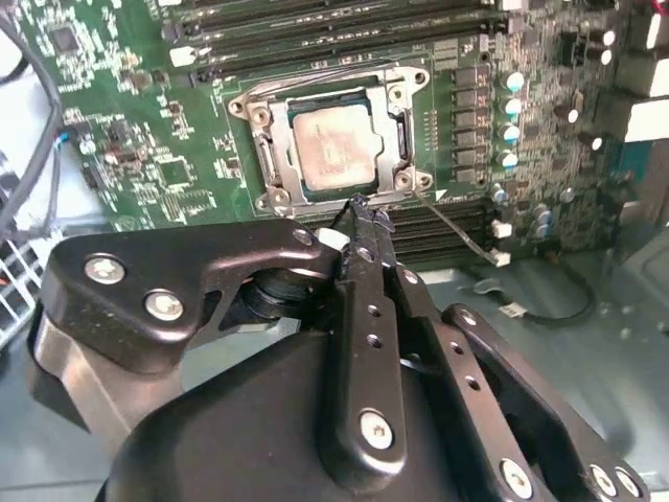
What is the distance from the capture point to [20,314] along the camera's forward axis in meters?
0.252

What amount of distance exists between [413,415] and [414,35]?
0.178 meters

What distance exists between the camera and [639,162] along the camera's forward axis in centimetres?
21.8

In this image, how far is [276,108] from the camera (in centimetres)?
20.8

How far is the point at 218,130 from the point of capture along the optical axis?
221 millimetres

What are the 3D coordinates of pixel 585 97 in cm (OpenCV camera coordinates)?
(12.9, -7.7, 20.9)

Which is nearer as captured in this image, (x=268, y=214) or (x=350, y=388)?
(x=350, y=388)

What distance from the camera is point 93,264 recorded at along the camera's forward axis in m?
0.069

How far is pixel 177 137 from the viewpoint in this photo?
0.223 m

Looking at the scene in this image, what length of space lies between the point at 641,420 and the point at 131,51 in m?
0.280

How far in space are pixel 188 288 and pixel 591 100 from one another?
0.735 feet

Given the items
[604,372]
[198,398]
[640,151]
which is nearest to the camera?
[198,398]

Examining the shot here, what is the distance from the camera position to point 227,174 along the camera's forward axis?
0.768 feet

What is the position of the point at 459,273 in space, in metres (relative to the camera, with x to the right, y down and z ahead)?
(0.081, 0.016, 0.266)

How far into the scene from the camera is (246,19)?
0.624ft

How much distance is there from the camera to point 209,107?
0.703 feet

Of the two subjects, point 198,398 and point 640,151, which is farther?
point 640,151

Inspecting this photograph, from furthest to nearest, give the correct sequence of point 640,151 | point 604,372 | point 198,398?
point 640,151
point 604,372
point 198,398

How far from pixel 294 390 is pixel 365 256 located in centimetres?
5.7

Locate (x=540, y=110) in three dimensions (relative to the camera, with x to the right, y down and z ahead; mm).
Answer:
(108, -72, 213)

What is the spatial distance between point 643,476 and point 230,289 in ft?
0.533

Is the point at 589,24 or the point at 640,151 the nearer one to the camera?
the point at 589,24

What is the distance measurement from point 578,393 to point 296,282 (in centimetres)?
14.8
